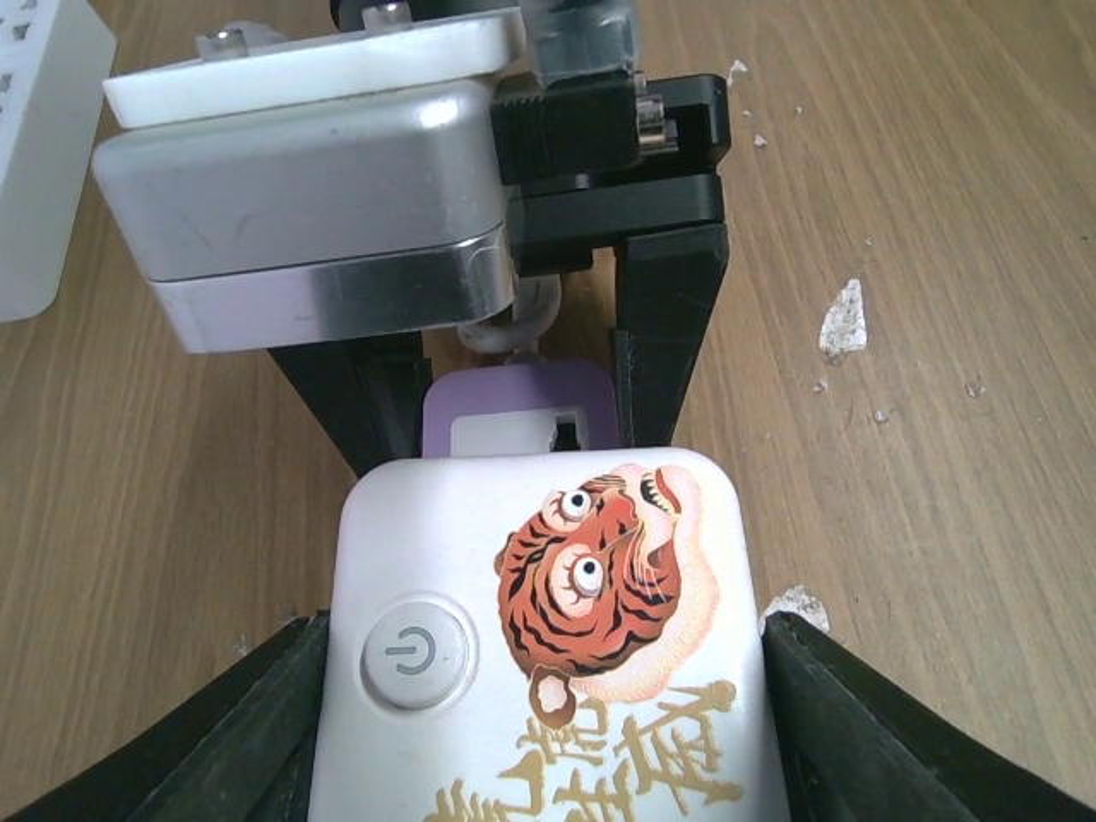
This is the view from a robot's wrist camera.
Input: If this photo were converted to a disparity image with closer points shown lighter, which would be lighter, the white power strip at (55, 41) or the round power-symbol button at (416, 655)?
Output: The round power-symbol button.
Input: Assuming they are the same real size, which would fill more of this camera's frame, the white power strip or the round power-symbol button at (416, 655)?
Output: The round power-symbol button.
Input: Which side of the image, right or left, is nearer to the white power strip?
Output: Left.
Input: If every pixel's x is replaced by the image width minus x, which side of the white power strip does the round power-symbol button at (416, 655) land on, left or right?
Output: Left.
